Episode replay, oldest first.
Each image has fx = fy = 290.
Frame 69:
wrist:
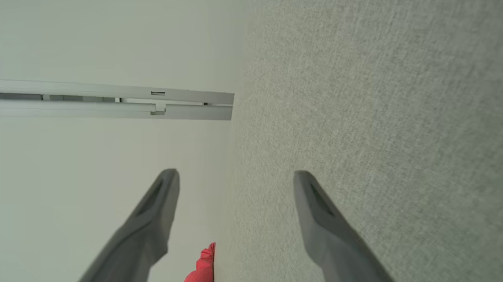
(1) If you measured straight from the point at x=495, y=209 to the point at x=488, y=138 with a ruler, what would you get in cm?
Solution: 2.4 cm
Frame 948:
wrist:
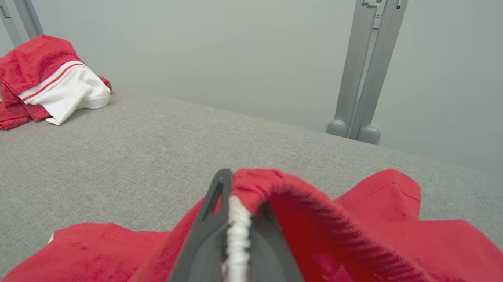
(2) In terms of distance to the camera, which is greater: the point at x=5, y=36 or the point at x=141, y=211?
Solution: the point at x=5, y=36
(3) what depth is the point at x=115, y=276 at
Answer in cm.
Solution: 16.7 cm
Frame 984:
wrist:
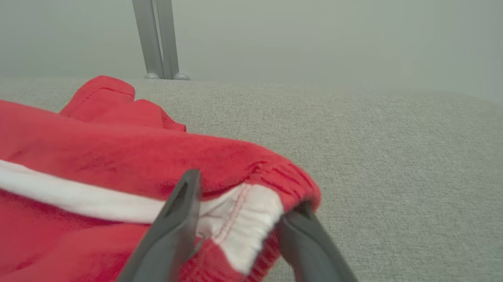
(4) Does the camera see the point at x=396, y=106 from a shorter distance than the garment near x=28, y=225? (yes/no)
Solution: no
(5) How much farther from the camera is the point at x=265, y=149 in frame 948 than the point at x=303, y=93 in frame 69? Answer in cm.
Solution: 12.0 cm
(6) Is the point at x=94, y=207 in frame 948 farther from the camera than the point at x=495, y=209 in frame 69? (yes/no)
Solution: yes
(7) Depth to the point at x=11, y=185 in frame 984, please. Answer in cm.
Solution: 13.1 cm
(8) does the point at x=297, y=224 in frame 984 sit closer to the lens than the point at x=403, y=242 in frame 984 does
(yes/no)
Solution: yes
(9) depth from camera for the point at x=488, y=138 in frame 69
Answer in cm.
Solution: 10.2 cm
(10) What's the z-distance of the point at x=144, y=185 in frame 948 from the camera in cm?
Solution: 27.4 cm
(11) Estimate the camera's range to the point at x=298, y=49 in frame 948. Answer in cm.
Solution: 60.5 cm
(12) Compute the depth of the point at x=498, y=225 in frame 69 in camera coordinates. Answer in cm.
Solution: 9.9 cm
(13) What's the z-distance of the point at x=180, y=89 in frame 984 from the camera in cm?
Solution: 34.3 cm
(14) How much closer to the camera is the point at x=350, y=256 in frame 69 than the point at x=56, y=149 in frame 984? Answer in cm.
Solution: 6.3 cm
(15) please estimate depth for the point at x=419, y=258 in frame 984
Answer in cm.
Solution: 18.4 cm
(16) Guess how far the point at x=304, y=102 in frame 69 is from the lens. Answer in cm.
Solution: 20.9 cm
